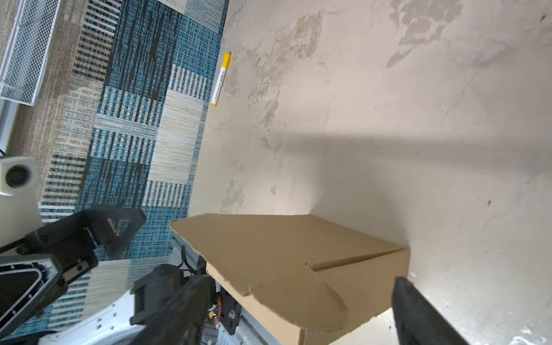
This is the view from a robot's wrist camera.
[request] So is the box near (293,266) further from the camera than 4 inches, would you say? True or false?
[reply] True.
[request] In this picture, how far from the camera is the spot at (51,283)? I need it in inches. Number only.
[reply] 9
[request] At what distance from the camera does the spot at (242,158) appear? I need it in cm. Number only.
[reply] 56
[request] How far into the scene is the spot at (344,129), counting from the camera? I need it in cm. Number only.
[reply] 34
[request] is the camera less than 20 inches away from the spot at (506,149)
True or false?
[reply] True.
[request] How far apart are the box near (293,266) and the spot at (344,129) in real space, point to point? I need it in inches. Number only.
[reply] 9
